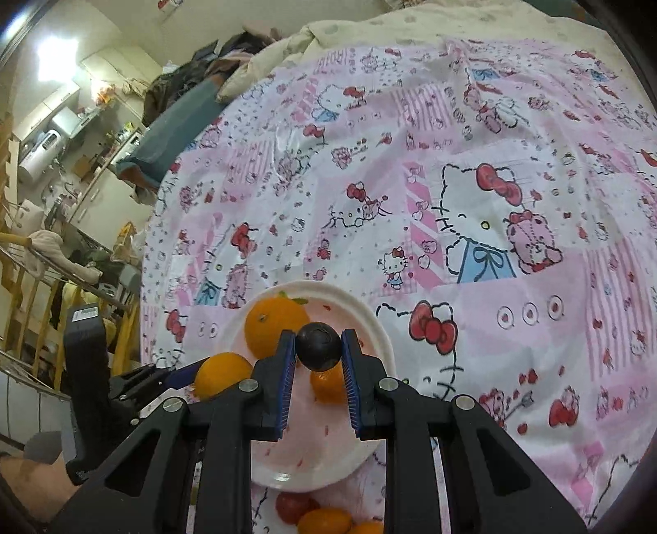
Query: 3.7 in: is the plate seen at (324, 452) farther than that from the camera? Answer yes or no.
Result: Yes
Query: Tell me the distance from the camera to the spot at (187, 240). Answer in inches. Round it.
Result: 16
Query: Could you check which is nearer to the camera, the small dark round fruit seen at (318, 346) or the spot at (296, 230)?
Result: small dark round fruit seen at (318, 346)
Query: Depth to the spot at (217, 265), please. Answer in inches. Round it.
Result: 13
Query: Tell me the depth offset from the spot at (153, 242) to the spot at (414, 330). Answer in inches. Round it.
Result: -9
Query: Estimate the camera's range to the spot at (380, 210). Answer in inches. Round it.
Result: 10
